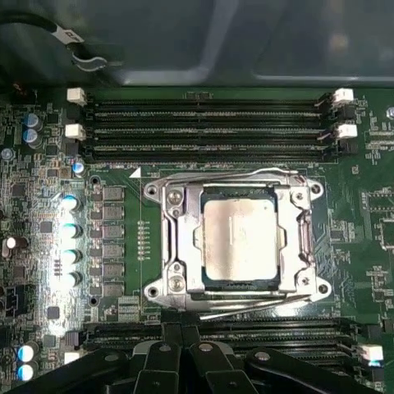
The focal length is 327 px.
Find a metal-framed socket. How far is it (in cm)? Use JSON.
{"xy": [174, 238], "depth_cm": 17.9}
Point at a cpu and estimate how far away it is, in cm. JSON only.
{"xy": [240, 238], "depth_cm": 17.7}
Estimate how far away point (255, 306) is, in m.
0.18
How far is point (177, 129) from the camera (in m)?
0.19
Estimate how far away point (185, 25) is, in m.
0.15
